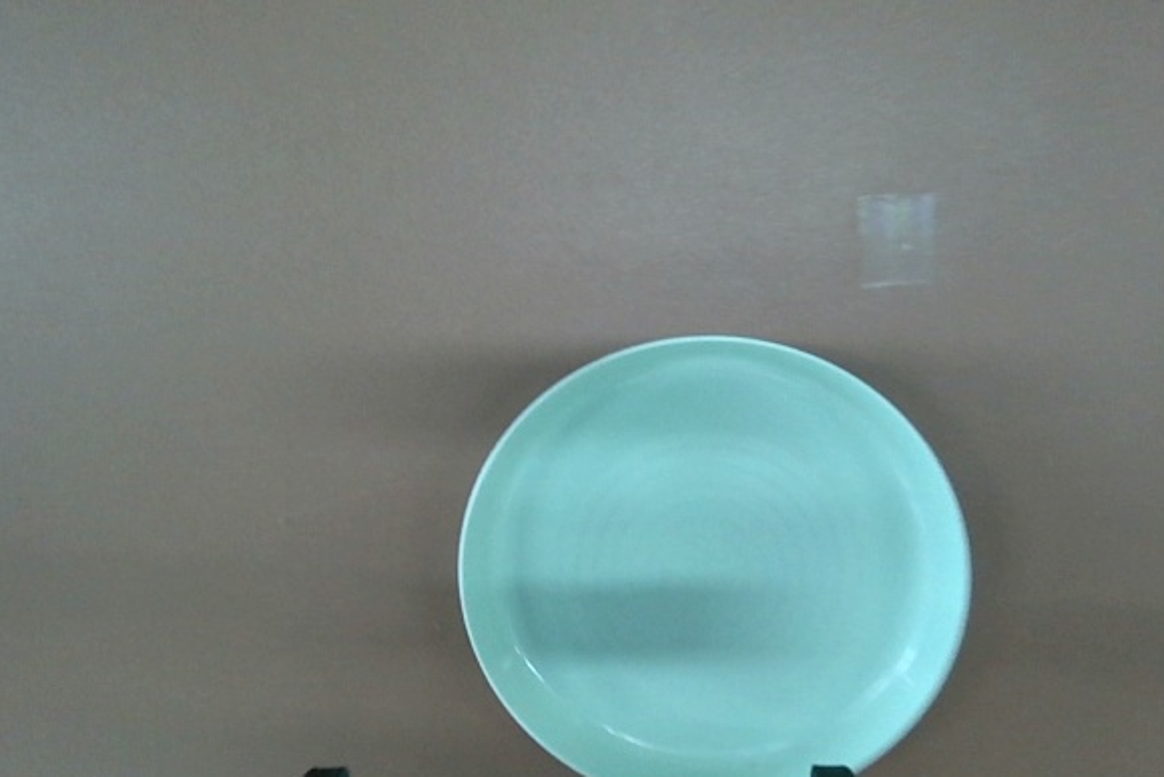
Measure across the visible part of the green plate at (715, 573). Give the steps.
Real size ≈ 18.4 cm
Edges: (458, 573), (968, 573)
Size in the image = 968 − 458 = 510 px
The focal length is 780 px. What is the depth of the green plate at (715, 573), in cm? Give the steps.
Distance = focal length × real size ÷ size in the image = 780 × 18.4 ÷ 510 = 28.1 cm
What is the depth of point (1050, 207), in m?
0.256
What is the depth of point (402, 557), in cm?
31.1
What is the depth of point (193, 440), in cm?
30.5
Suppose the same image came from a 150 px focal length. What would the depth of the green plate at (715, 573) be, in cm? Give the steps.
Distance = focal length × real size ÷ size in the image = 150 × 18.4 ÷ 510 = 5.4 cm
